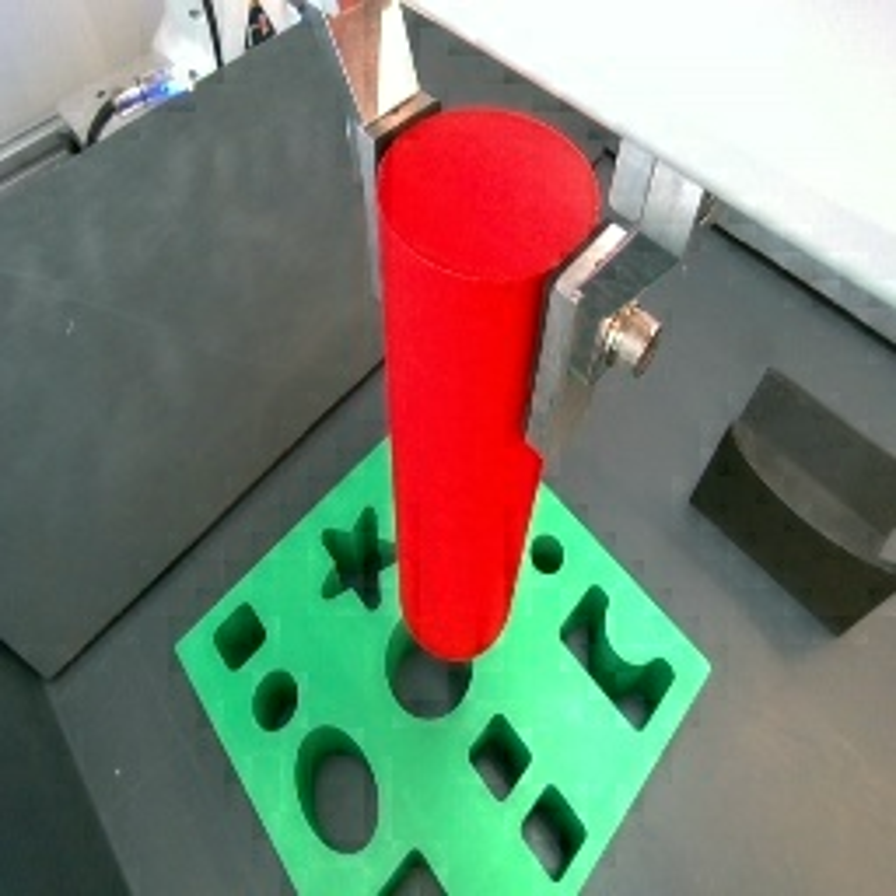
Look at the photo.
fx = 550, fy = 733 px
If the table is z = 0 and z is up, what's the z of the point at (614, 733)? Its height is 4.9 centimetres.
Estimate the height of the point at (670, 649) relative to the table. It's 4.9 centimetres up.
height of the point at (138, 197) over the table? It's 14.3 centimetres up.
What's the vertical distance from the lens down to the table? It's 37.6 centimetres up.
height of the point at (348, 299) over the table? Its height is 4.0 centimetres.
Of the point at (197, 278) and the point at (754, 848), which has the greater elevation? It's the point at (197, 278).
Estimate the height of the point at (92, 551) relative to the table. Its height is 3.8 centimetres.
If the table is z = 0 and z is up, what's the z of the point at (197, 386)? It's 6.1 centimetres up.
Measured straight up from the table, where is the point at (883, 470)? It's 6.2 centimetres up.
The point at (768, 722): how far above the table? Its height is 0.0 centimetres.
